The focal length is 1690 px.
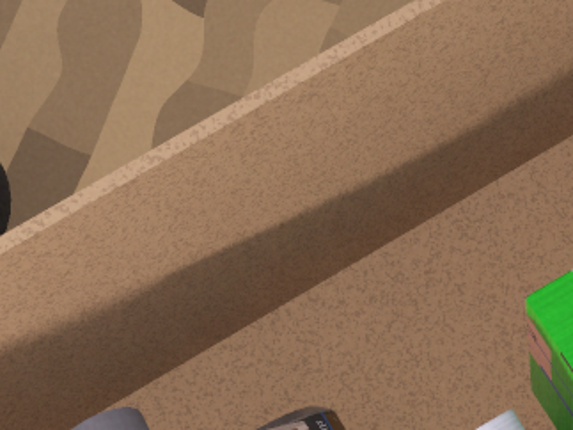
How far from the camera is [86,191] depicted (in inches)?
19.19

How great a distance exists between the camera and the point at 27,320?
1.789 feet

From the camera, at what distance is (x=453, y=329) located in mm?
689

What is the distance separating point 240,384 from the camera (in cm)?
68.9
